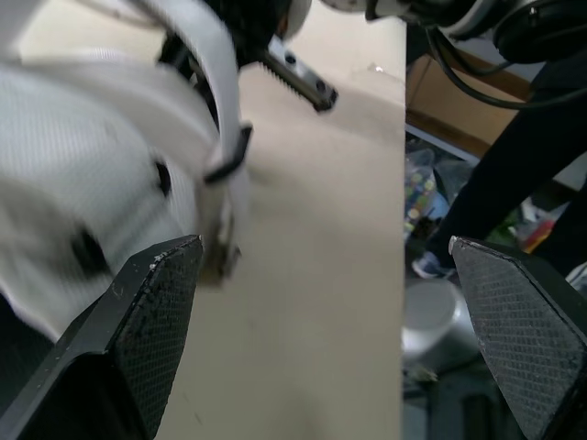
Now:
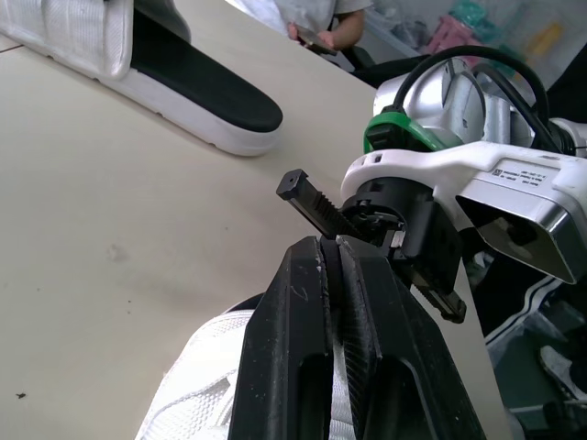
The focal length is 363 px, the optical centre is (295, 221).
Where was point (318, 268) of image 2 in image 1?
on the gripper
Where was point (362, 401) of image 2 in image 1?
on the gripper
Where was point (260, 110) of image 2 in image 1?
out of view
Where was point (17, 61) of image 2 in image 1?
out of view
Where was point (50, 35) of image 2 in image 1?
out of view
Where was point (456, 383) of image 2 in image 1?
on the gripper
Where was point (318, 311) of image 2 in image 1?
on the gripper
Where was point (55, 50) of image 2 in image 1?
out of view
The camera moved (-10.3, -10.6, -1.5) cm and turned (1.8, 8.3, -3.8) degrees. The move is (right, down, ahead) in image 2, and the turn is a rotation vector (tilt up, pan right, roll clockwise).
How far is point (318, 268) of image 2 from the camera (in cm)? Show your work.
Match in image 1: it moves with the camera, so can't triangulate
Depth: about 7.5 cm
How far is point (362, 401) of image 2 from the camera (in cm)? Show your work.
Match in image 1: it moves with the camera, so can't triangulate
Depth: about 6.3 cm
